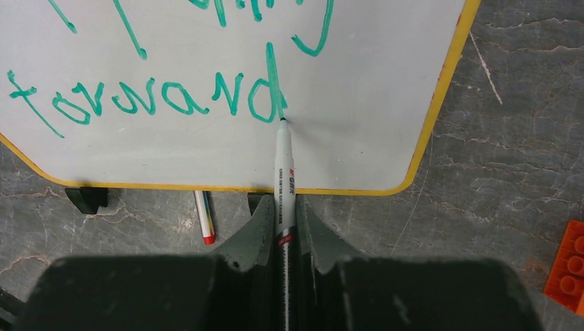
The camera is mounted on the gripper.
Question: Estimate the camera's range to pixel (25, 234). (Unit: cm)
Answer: ~28.4 cm

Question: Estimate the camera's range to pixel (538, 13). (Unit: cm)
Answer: ~23.1 cm

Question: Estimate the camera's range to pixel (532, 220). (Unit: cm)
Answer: ~23.7 cm

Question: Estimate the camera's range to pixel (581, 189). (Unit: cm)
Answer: ~23.2 cm

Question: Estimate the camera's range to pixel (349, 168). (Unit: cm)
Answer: ~19.9 cm

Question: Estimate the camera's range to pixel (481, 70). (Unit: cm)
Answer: ~23.7 cm

